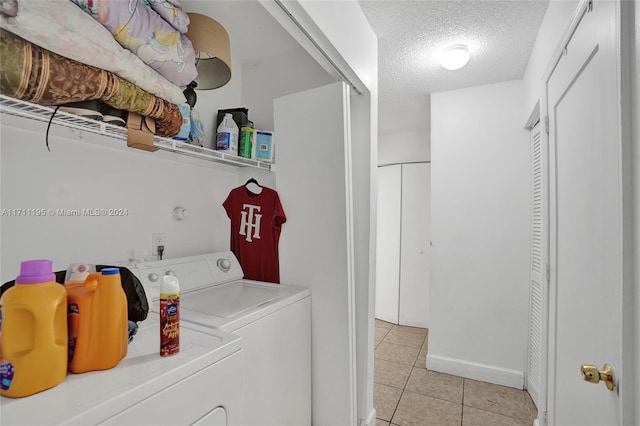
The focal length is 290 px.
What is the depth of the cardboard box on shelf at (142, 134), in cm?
133.1
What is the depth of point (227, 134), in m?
2.014
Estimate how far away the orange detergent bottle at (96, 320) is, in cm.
78.5
